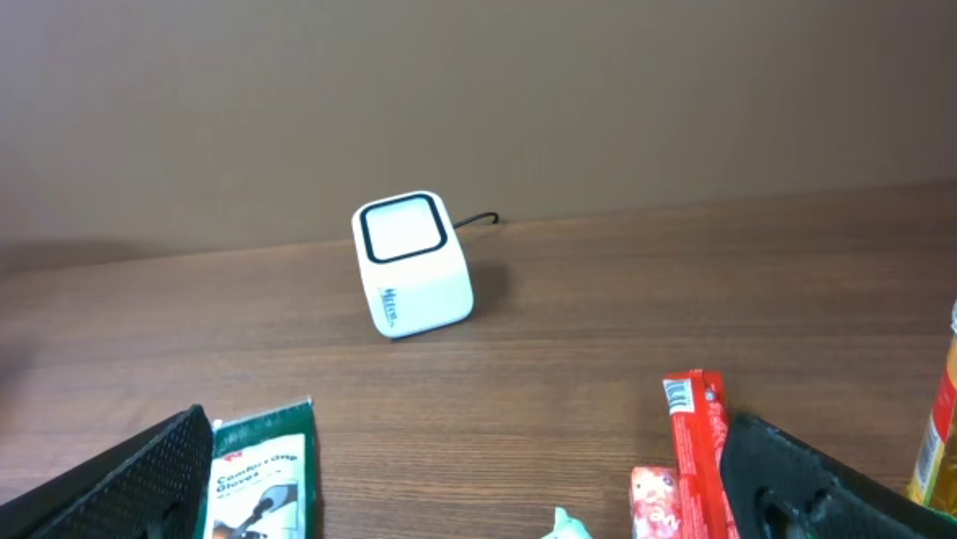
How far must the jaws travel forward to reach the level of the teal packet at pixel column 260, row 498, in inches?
Roughly 6.3 inches ahead of the tips.
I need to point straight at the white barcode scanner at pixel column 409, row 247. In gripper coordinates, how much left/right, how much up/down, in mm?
The alignment correction needed for the white barcode scanner at pixel column 409, row 247 in gripper coordinates is 53 millimeters left and 126 millimeters down.
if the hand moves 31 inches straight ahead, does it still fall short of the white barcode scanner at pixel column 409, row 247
No.
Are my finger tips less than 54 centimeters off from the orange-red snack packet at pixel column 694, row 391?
Yes.
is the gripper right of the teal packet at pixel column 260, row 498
Yes.
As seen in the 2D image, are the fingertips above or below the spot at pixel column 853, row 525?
The fingertips appear above the spot at pixel column 853, row 525 in the 2D image.
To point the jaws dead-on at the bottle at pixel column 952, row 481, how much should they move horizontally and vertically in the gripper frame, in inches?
Aligning the claw with the bottle at pixel column 952, row 481 in gripper coordinates takes 7.0 inches right and 3.5 inches down.
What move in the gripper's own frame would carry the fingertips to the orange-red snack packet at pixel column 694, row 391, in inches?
It's 5.0 inches right, 5.0 inches down and 6.5 inches forward in the gripper's frame.
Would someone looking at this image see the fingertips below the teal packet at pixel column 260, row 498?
No.
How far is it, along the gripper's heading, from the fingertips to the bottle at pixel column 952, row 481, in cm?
It's 6.9 centimeters.
